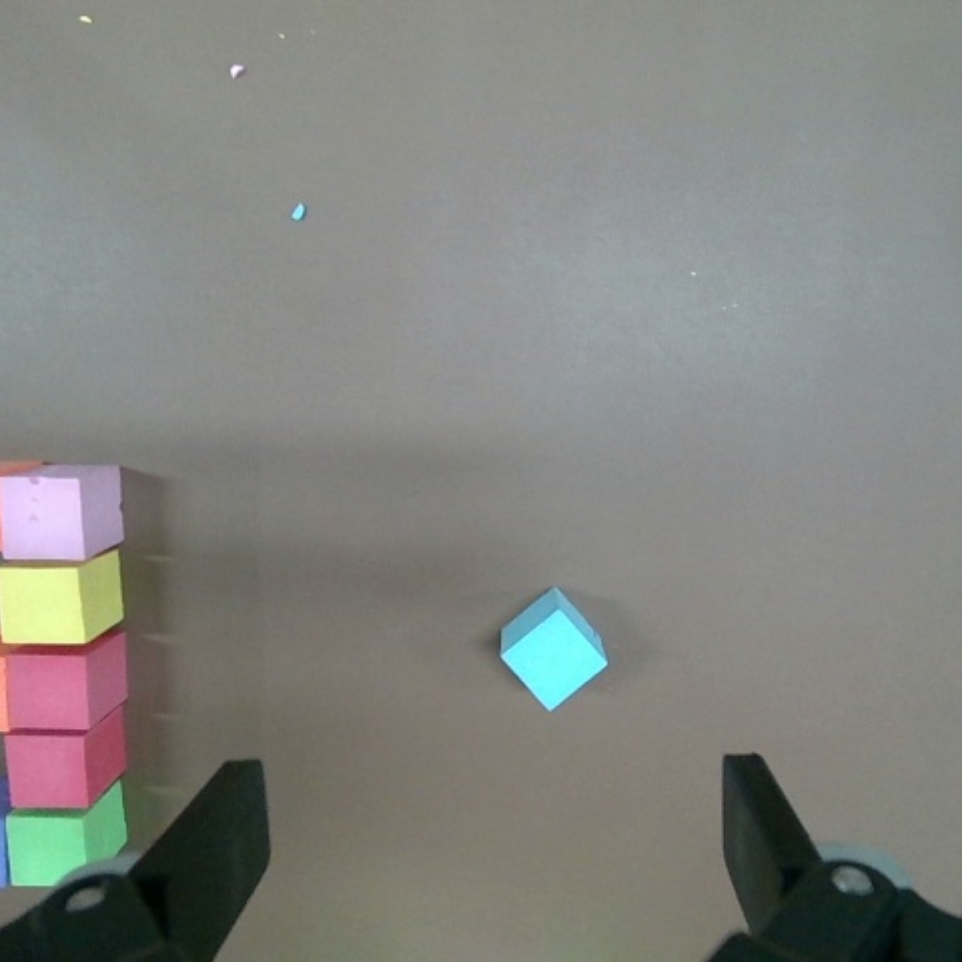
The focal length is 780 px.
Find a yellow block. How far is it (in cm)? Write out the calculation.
Location: (55, 602)
Edges: (56, 564), (65, 643)
Size in the image = √((65 − 56)² + (643 − 564)²) = 80 px
Real size ≈ 6.1 cm
Distance from the camera = focal length × real size ÷ size in the image = 780 × 6.1 ÷ 80 = 59.5 cm
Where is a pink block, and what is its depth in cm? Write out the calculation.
Location: (65, 686)
Edges: (68, 646), (68, 730)
Size in the image = 730 − 646 = 84 px
Real size ≈ 6.6 cm
Distance from the camera = focal length × real size ÷ size in the image = 780 × 6.6 ÷ 84 = 61.3 cm
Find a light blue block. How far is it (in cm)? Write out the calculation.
Location: (550, 646)
Edges: (523, 614), (582, 684)
Size in the image = √((582 − 523)² + (684 − 614)²) = 92 px
Real size ≈ 7.2 cm
Distance from the camera = focal length × real size ÷ size in the image = 780 × 7.2 ÷ 92 = 61.0 cm
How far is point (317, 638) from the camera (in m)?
0.642
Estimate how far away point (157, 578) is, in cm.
63.2
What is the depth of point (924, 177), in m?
0.596
